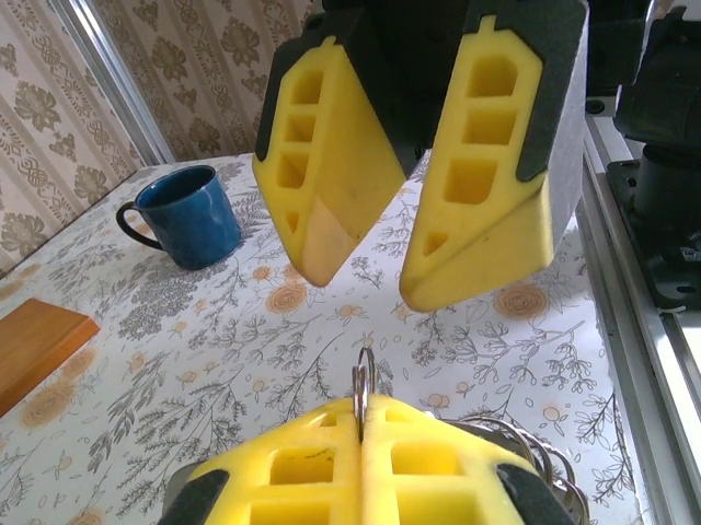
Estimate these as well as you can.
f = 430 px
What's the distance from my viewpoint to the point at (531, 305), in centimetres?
It's 32.1 centimetres away.
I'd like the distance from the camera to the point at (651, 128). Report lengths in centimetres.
28.5 centimetres or so.
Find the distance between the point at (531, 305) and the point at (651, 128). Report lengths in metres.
0.145 metres or so.
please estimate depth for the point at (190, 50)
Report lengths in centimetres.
69.1 centimetres.
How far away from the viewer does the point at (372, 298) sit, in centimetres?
The camera is 36.9 centimetres from the point at (372, 298).
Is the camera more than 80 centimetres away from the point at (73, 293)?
no
